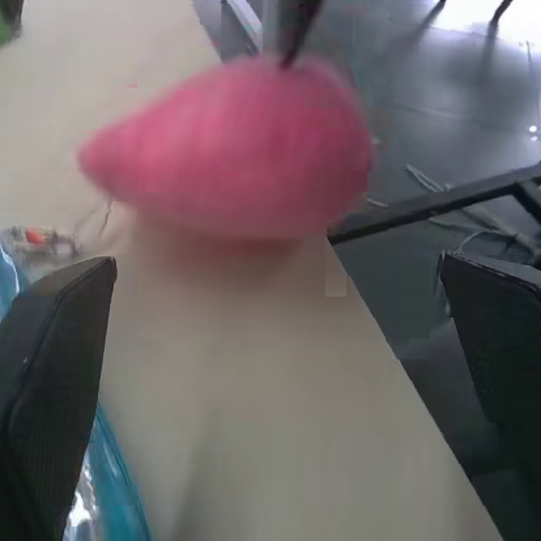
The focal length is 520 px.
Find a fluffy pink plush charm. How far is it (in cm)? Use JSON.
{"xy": [256, 149], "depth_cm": 13.6}
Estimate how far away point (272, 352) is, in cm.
18.3
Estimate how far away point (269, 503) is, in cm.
15.1
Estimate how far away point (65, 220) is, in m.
0.215
